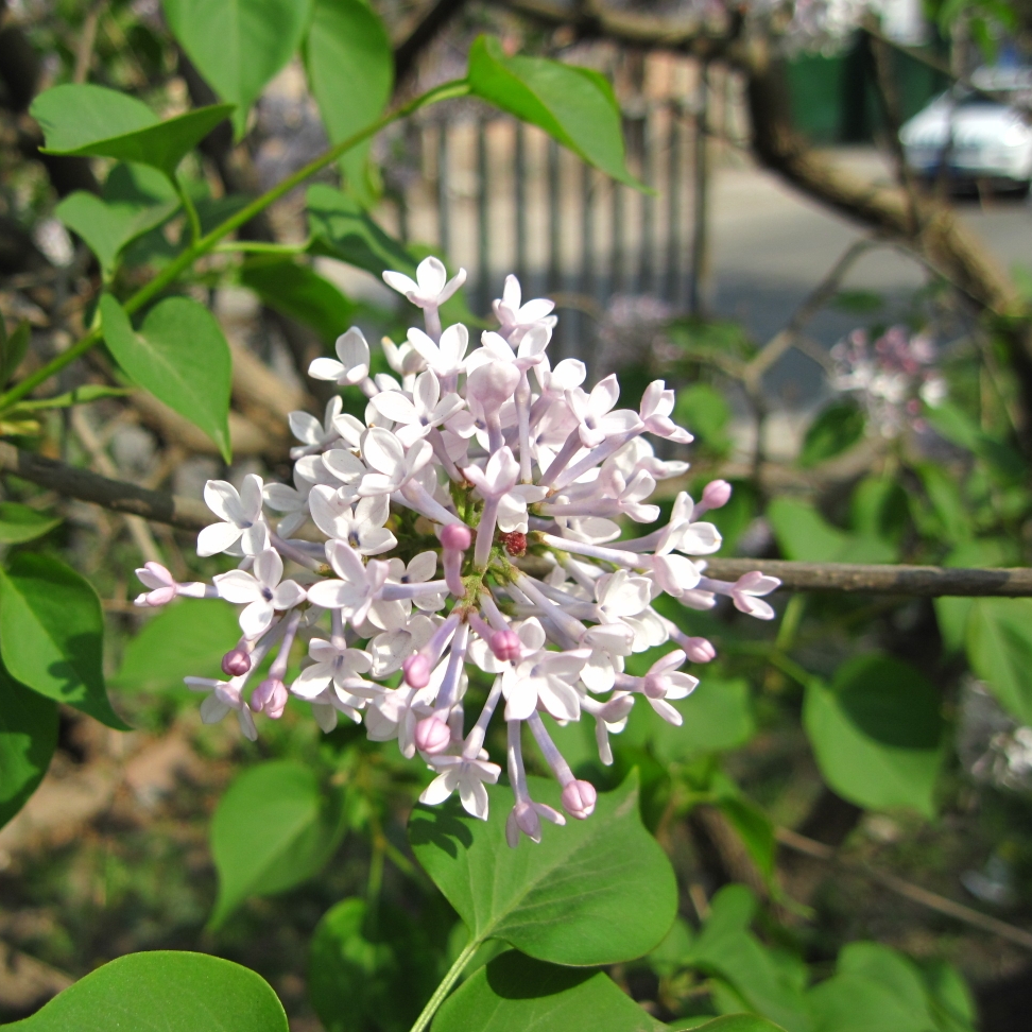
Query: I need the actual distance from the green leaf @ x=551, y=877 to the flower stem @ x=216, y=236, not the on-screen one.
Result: 10.2 cm
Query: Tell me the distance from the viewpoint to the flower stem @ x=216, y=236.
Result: 18.4 cm
